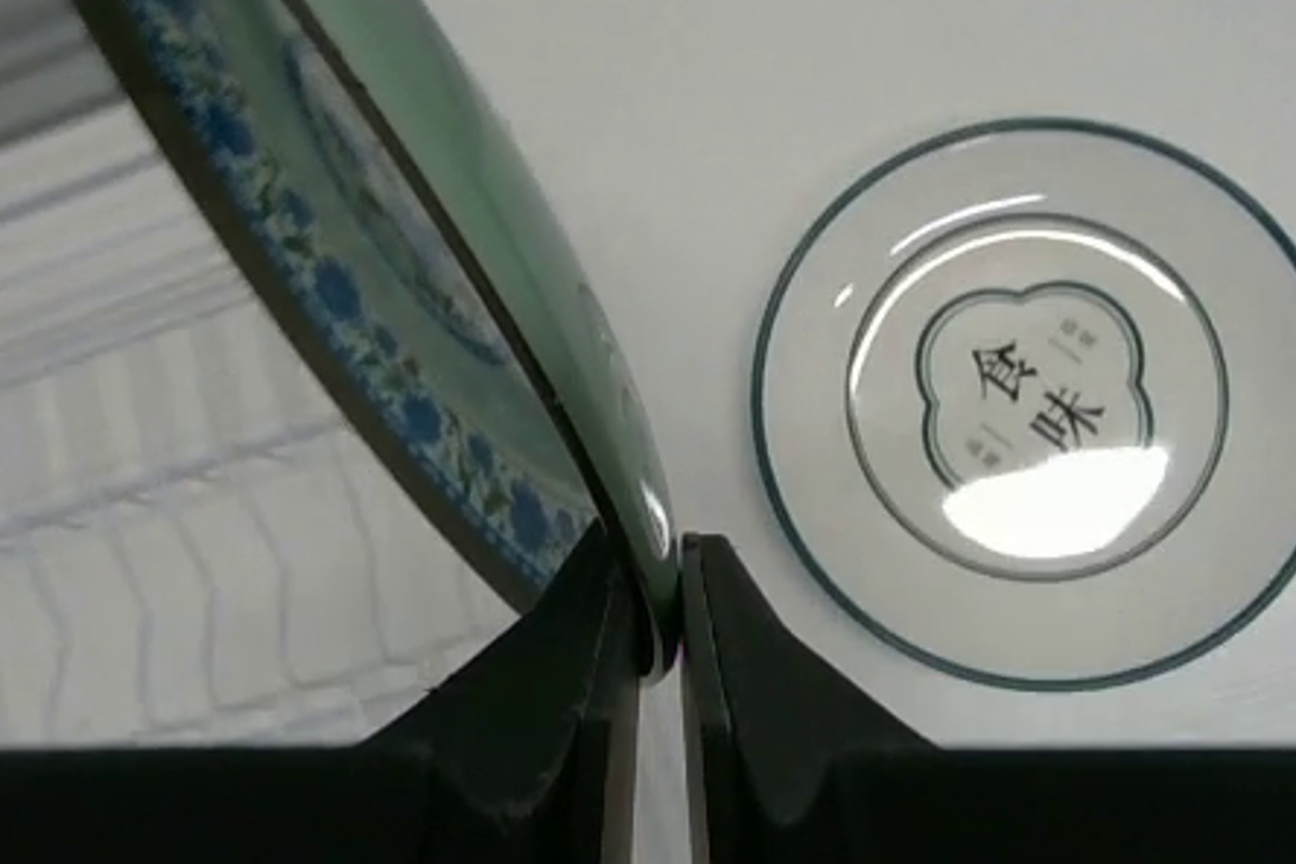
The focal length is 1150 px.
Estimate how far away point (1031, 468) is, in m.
0.417
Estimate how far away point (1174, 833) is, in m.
0.032
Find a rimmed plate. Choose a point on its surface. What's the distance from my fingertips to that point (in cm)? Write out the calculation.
Where the fingertips would meet: pixel (650, 557), depth: about 14.9 cm
Rimmed plate: pixel (1049, 369), depth: about 42.0 cm
Ahead = object depth - fingertip depth = 42.0 - 14.9 = 27.1 cm
Right of the fingertips: about 14.1 cm
Down from the fingertips: about -2.9 cm
Total distance = sqrt(ahead^2 + right^2 + down^2) = sqrt(27.1^2 + 14.1^2 + (-2.9)^2) = 30.7 cm
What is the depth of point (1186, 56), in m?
0.429
